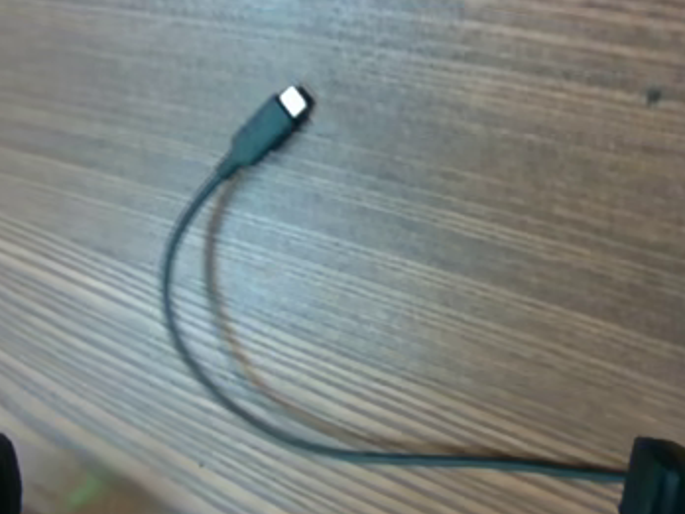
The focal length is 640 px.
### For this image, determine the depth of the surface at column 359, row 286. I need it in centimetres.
It's roughly 22.2 centimeters from the lens.

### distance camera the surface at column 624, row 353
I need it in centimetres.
Somewhere near 18.8 centimeters.

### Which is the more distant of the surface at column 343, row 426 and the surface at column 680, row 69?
The surface at column 343, row 426, I'd say.

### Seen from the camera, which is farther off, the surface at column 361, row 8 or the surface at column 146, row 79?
My answer is the surface at column 146, row 79.

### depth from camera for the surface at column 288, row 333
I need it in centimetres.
Somewhere near 24.6 centimeters.

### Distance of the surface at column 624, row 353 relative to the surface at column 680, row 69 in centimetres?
Roughly 8.1 centimeters.

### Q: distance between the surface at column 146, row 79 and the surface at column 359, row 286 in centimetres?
Close to 10.8 centimeters.

